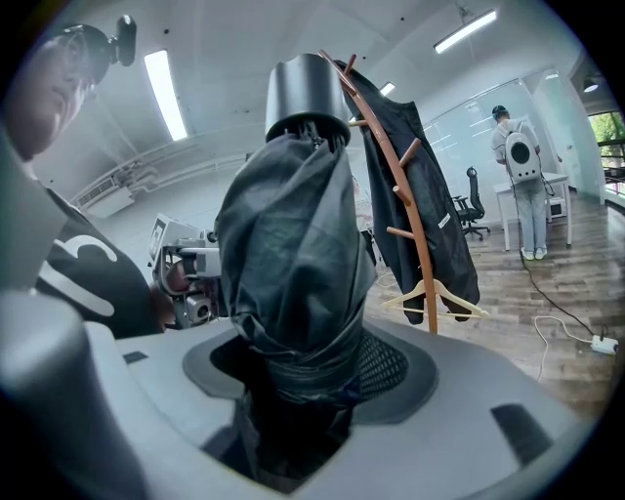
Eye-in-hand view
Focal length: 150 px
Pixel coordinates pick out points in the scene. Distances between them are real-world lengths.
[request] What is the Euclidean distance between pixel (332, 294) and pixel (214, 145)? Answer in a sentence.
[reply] In the real scene, pixel (332, 294) and pixel (214, 145) are separated by 3472 millimetres, point to point.
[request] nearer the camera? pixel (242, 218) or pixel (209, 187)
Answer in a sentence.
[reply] The nearer to the camera, of pixel (242, 218) and pixel (209, 187), is pixel (242, 218).
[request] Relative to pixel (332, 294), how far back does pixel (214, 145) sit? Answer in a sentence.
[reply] The depth of pixel (214, 145) exceeds that of pixel (332, 294) by 2109 millimetres.
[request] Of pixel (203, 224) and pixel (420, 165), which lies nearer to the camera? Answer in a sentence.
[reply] Of pixel (203, 224) and pixel (420, 165), the lower depth value goes to pixel (420, 165).
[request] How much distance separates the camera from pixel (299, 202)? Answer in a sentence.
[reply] The distance from the camera to pixel (299, 202) is 71 millimetres.
